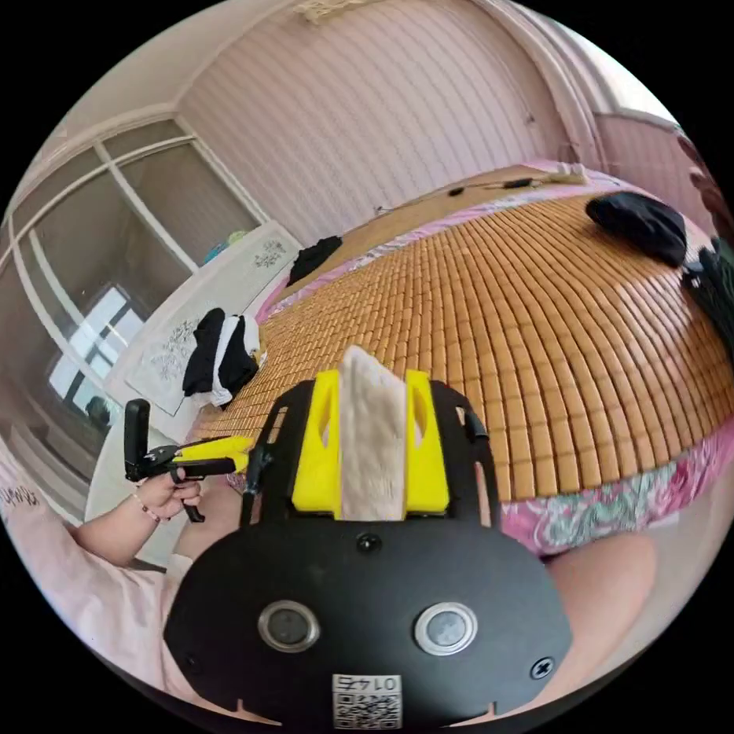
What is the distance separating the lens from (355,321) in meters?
0.670

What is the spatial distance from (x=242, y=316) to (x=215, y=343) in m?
0.201

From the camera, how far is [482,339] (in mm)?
365

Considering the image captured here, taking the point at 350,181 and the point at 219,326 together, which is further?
the point at 350,181

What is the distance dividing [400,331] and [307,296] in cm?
81.7

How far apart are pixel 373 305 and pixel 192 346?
1258mm

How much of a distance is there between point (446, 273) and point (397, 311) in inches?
7.24

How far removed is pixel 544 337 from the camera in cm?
29.2

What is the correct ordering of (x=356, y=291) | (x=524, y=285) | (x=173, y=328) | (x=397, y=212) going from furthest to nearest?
(x=397, y=212) → (x=173, y=328) → (x=356, y=291) → (x=524, y=285)

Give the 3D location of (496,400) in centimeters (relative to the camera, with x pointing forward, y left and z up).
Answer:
(28.6, -18.7, -4.8)

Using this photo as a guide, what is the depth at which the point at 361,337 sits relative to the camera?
1.946 ft

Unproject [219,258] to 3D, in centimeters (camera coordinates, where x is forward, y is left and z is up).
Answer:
(143.6, 119.2, 87.5)

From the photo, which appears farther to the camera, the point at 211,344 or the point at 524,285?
the point at 211,344

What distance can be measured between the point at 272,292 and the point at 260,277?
0.562ft

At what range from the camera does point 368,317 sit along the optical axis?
0.648 m

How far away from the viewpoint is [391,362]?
45.8 centimetres

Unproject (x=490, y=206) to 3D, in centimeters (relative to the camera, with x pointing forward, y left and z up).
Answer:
(76.1, -56.5, 74.0)

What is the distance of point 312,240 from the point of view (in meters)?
2.123

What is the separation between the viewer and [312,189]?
5.606 ft

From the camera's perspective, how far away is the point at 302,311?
1.023 metres

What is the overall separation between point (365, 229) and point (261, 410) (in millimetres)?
1668

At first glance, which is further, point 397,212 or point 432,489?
point 397,212

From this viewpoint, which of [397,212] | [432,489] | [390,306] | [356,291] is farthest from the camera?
[397,212]
